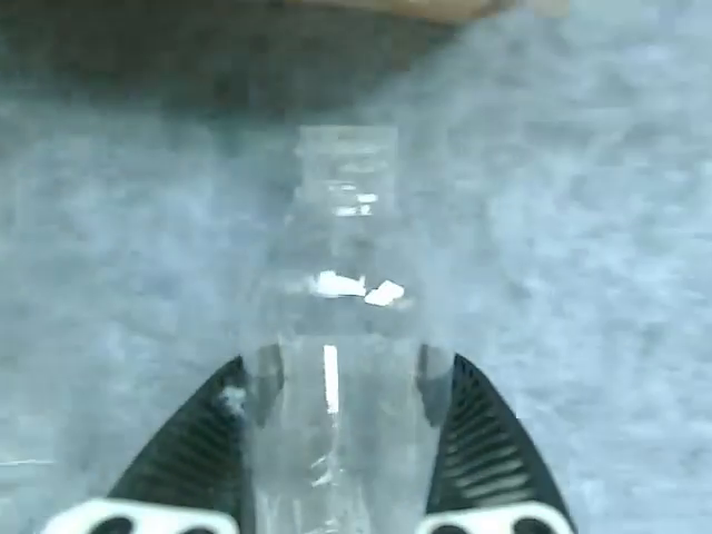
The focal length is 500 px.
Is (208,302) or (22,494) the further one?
(22,494)

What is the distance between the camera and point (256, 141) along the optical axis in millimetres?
109

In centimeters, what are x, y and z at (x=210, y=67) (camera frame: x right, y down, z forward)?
(-3.3, -4.2, 10.5)

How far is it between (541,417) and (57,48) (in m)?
0.140

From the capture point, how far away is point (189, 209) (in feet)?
0.375

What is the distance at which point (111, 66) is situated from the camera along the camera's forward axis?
10.6cm

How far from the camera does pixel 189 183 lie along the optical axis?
11.3cm

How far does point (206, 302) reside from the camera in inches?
4.77

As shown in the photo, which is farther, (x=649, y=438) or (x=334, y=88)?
(x=649, y=438)

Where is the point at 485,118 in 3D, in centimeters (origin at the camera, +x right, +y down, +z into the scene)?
(2.5, -3.1, 10.5)

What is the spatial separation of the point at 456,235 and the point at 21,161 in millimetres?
100

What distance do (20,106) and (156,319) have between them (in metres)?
0.056

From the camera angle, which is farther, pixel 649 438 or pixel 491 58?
pixel 649 438

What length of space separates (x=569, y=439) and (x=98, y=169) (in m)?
0.131

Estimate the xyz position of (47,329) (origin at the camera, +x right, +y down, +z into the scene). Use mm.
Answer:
(-80, 16, 126)

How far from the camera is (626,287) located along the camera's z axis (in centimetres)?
11.5

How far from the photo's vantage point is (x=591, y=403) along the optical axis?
0.409ft

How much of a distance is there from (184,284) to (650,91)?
0.361 ft

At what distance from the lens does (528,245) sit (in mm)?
113

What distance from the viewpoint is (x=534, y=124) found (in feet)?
0.343
